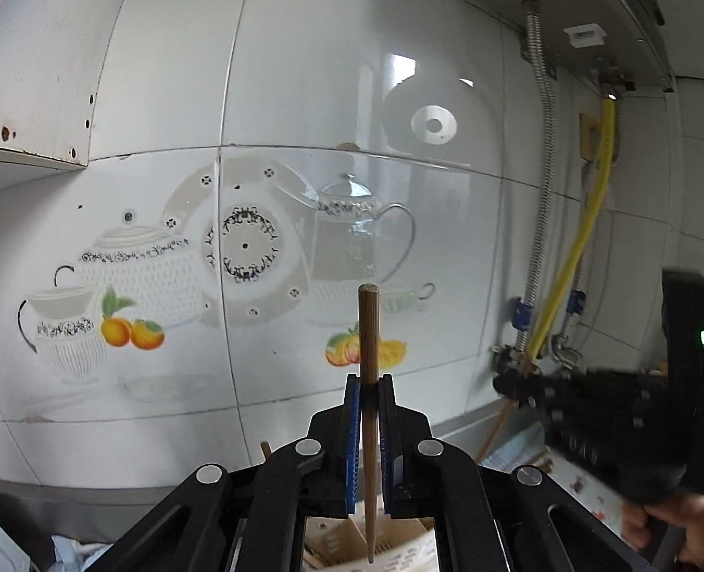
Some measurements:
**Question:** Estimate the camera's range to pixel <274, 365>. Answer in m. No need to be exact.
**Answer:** About 0.31 metres

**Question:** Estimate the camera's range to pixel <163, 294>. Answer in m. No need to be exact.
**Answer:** About 0.25 metres

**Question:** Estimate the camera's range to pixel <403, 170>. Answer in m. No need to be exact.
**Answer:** About 0.31 metres

